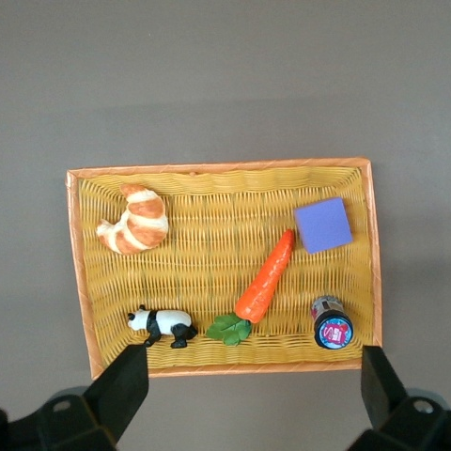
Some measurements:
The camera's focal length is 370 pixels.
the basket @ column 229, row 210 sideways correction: left 6 cm
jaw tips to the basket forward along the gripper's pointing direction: 37 cm
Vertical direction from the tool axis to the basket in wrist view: up
